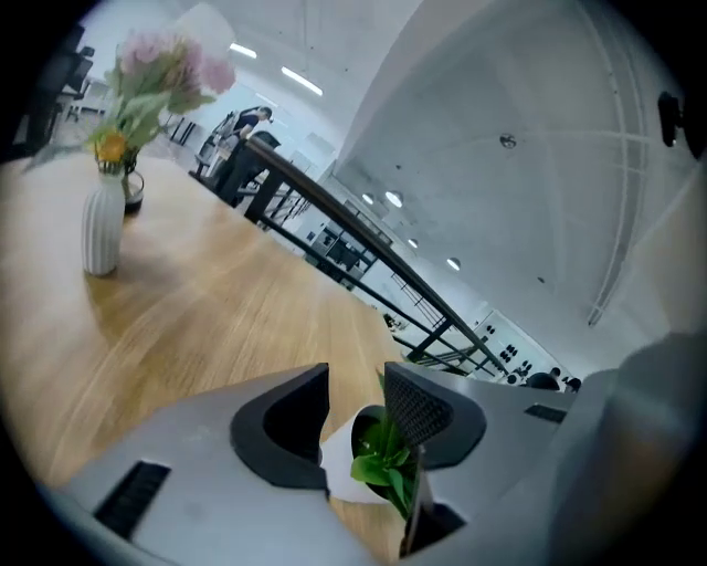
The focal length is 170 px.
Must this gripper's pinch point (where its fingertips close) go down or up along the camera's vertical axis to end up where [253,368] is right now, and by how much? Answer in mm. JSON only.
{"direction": "down", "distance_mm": 68}

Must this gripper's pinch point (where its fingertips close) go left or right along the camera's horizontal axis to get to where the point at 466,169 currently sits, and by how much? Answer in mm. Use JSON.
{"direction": "right", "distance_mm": 2165}

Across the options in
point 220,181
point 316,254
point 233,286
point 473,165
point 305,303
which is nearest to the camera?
point 233,286

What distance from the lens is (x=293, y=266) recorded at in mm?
533

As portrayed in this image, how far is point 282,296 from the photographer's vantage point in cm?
37.1

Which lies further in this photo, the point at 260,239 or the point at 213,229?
the point at 260,239

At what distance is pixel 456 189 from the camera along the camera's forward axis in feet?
10.497

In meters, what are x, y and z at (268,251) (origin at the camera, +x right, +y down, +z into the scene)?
(-0.273, -0.095, 0.489)

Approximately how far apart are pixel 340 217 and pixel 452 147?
11.003ft

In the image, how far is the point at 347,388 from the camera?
28.6 cm

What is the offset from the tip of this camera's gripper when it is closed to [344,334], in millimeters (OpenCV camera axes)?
(-38, 88, 325)

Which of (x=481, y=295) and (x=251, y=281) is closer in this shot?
(x=251, y=281)

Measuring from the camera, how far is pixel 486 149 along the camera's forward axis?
1.835m

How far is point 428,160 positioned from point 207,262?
438.8 centimetres

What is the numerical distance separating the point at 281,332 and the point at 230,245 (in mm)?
263

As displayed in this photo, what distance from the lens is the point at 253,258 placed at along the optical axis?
0.398 m

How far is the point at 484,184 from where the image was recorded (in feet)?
8.122

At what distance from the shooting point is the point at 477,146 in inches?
75.48

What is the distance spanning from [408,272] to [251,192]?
0.926 m

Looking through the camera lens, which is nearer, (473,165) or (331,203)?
(331,203)

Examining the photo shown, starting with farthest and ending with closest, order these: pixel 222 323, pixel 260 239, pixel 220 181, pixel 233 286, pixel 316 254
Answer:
pixel 220 181, pixel 316 254, pixel 260 239, pixel 233 286, pixel 222 323

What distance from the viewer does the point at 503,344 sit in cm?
413.3

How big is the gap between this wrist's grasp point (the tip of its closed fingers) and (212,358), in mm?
200

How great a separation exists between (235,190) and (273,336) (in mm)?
656

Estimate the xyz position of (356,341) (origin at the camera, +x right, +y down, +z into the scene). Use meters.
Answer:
(0.002, 0.166, 0.451)

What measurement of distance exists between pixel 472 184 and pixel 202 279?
416.2 cm

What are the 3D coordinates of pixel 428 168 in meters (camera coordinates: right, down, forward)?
(1.722, -2.686, 3.343)
